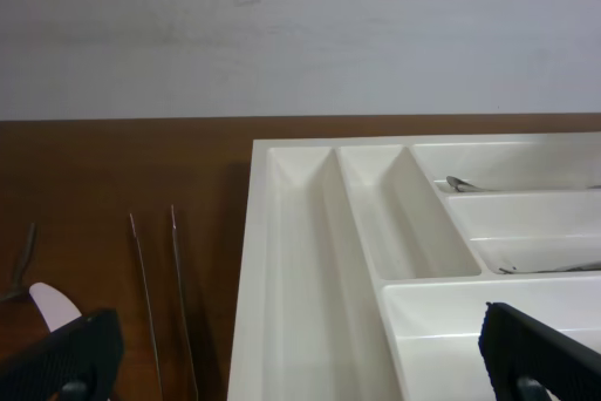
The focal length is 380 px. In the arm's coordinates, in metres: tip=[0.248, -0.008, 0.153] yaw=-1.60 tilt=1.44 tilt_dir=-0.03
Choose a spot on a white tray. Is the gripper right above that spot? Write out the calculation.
White tray: pixel (339, 256)
Spot straight below the gripper: below the picture
Offset right in the picture ≈ 0.033 m
Offset up in the picture ≈ 0.194 m
Picture right, in the arm's axes = (cos(yaw), sin(yaw)) = (cos(-1.60), sin(-1.60)) = (-0.029, -1.000)
Picture up, in the arm's axes = (-sin(yaw), cos(yaw)) = (1.000, -0.029)
Move = offset right × picture right + offset up × picture up = 0.033 × (-0.029, -1.000) + 0.194 × (1.000, -0.029) = (0.193, -0.039) m
New position = tip + move = (0.248, -0.008) + (0.193, -0.039) = (0.441, -0.047) m
Length of the move = √(0.193² + (-0.039)²) = 0.197 m
Lined up (within 0.02 m)? 0.197 ≥ 0.02, so no
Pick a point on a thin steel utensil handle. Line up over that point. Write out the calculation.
Thin steel utensil handle: pixel (175, 231)
Spot straight below the gripper: below the picture
Offset right in the picture ≈ -0.125 m
Offset up in the picture ≈ 0.230 m
Picture right, in the arm's axes = (cos(yaw), sin(yaw)) = (cos(-1.60), sin(-1.60)) = (-0.029, -1.000)
Picture up, in the arm's axes = (-sin(yaw), cos(yaw)) = (1.000, -0.029)
Move = offset right × picture right + offset up × picture up = -0.125 × (-0.029, -1.000) + 0.230 × (1.000, -0.029) = (0.234, 0.118) m
New position = tip + move = (0.248, -0.008) + (0.234, 0.118) = (0.482, 0.110) m
Length of the move = √(0.234² + 0.118²) = 0.262 m
Lined up before the move (within 0.02 m)? 0.262 ≥ 0.02, so no
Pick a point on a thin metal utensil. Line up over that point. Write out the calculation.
Thin metal utensil: pixel (137, 246)
Spot straight below the gripper: below the picture
Offset right in the picture ≈ -0.154 m
Offset up in the picture ≈ 0.208 m
Picture right, in the arm's axes = (cos(yaw), sin(yaw)) = (cos(-1.60), sin(-1.60)) = (-0.029, -1.000)
Picture up, in the arm's axes = (-sin(yaw), cos(yaw)) = (1.000, -0.029)
Move = offset right × picture right + offset up × picture up = -0.154 × (-0.029, -1.000) + 0.208 × (1.000, -0.029) = (0.212, 0.148) m
New position = tip + move = (0.248, -0.008) + (0.212, 0.148) = (0.460, 0.140) m
Length of the move = √(0.212² + 0.148²) = 0.259 m
Lined up before the move (within 0.02 m)? 0.259 ≥ 0.02, so no
